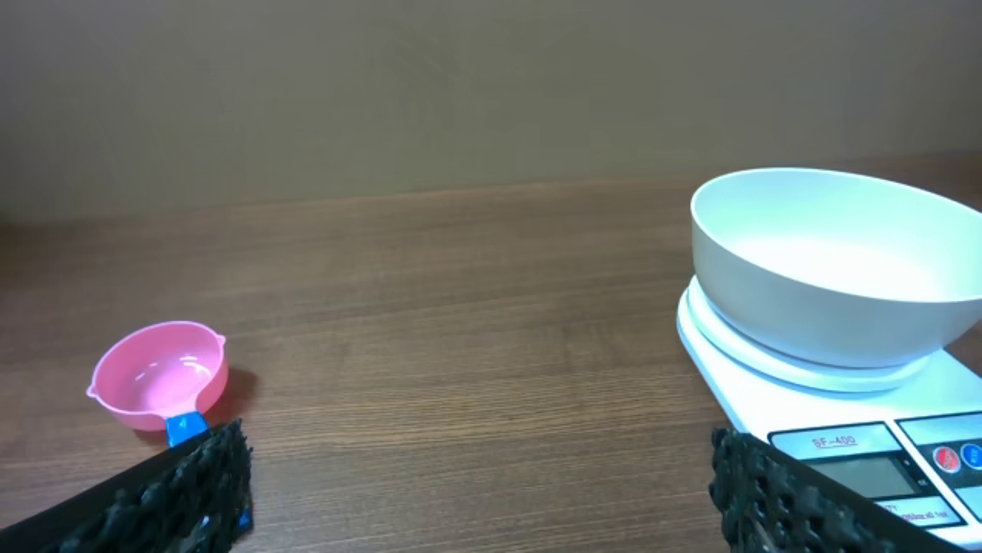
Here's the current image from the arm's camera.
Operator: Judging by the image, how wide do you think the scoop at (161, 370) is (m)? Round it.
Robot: 0.08
